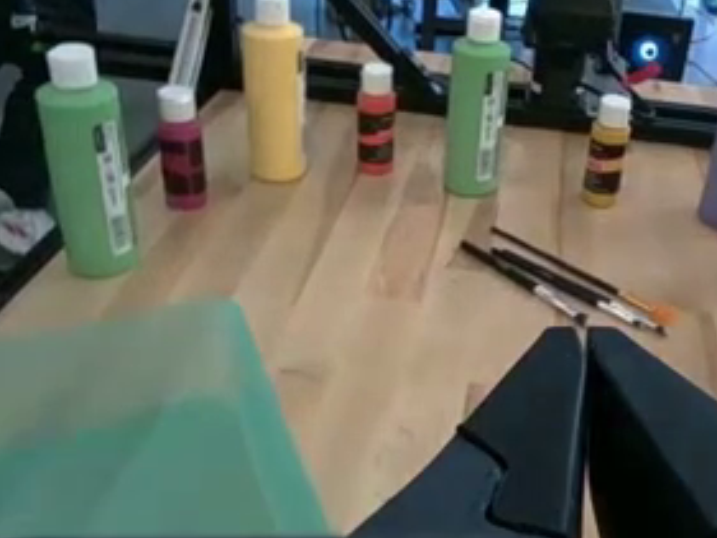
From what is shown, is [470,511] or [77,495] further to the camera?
[77,495]

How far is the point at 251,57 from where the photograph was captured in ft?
2.290

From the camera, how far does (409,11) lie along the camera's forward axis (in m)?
3.107

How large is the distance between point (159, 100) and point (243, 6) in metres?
0.314

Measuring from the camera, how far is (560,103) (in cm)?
85.1

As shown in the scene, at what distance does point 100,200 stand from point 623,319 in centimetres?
37.7

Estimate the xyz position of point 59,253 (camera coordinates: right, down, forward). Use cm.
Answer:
(-21.5, -1.3, 66.7)

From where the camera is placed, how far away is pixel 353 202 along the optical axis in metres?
0.731

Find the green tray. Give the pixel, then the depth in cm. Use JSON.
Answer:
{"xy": [67, 439], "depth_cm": 51.1}

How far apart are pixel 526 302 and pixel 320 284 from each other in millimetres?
154

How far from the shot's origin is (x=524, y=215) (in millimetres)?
716

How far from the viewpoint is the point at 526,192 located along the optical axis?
2.464ft

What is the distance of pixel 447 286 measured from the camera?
63.0cm

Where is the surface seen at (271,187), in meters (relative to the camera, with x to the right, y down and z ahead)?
(-0.072, -0.072, 0.755)

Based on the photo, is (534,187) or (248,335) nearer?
(248,335)

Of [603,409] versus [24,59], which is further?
[24,59]

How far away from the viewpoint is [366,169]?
773mm

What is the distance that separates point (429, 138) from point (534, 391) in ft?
2.532
